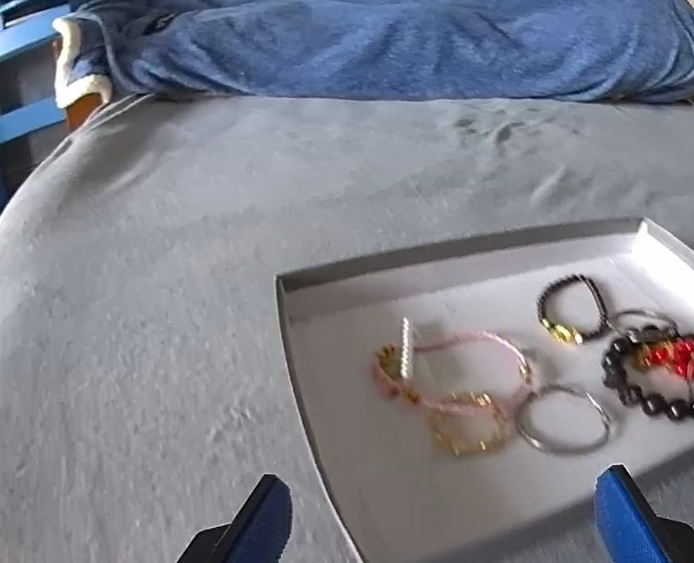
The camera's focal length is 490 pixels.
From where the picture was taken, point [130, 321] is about 32.2 cm away.
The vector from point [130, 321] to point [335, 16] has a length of 76.6 cm.
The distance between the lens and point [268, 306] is 32.6 cm.
